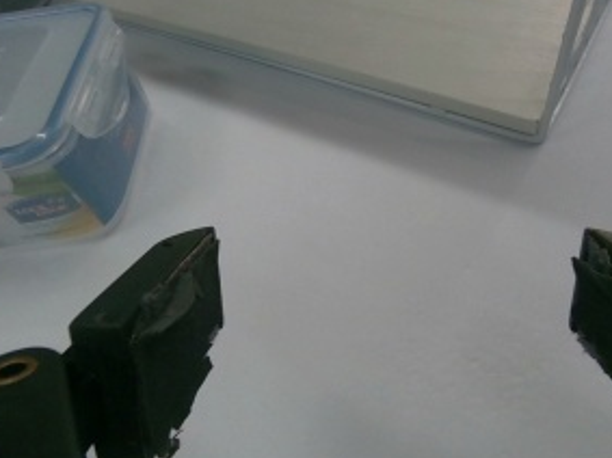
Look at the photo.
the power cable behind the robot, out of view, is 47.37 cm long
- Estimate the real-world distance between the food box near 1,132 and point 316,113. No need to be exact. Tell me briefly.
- Straight line: 16 centimeters.
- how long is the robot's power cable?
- the power cable is 47.37 cm long.
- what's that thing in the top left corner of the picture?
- a clear plastic container with a lid
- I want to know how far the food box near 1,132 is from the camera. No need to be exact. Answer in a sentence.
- I'd estimate 21 centimeters.
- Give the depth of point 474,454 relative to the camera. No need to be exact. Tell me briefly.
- Estimated at 16 centimeters.
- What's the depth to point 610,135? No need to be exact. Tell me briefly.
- Roughly 23 centimeters from the viewpoint.
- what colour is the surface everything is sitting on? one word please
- white
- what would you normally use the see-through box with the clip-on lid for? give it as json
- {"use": "storing food"}
